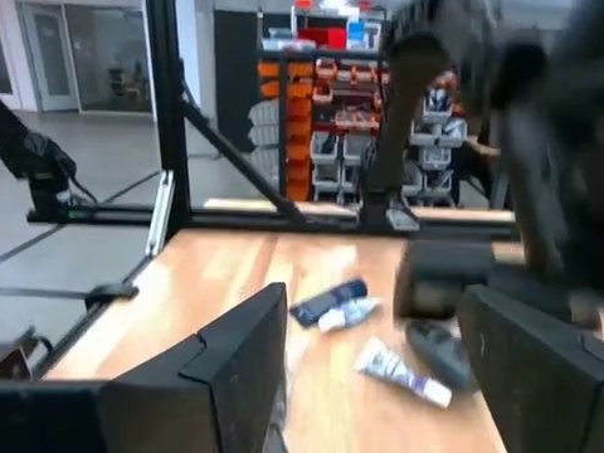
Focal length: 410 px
> Depth comparison between the surface at (x=370, y=112) and the surface at (x=170, y=123): which is farther?
surface at (x=370, y=112)
> From the camera's point of view, which is nearer: the surface at (x=1, y=256) or the surface at (x=175, y=136)?
surface at (x=175, y=136)
> Which lies at the greater depth: the surface at (x=266, y=262) or the surface at (x=274, y=233)?
surface at (x=274, y=233)
> For the log: distance between the surface at (x=266, y=262) and the surface at (x=170, y=123) in inches? Leave out the unit.
10.9
> Say the depth of the surface at (x=186, y=347). I need it in inches. Leave out the unit.
2.8
